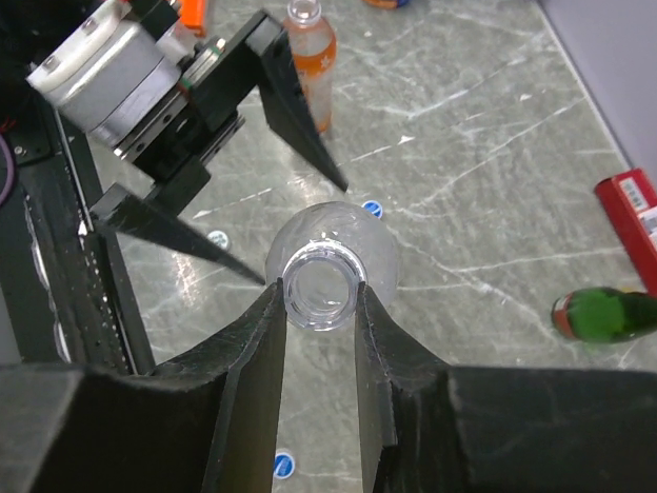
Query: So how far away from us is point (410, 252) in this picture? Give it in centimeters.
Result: 55.8 cm
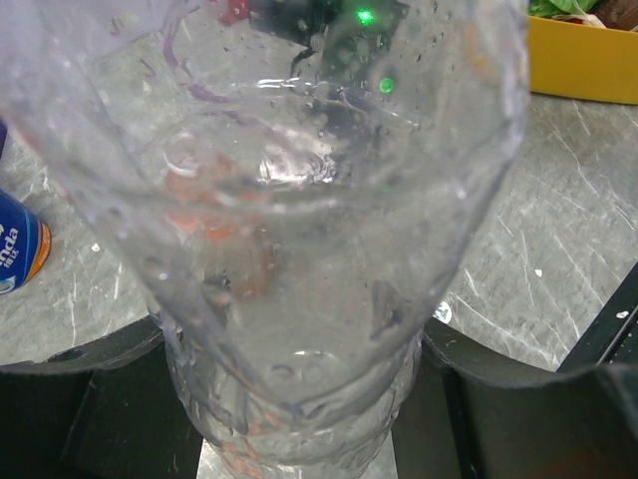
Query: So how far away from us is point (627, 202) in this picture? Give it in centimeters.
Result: 49.0 cm
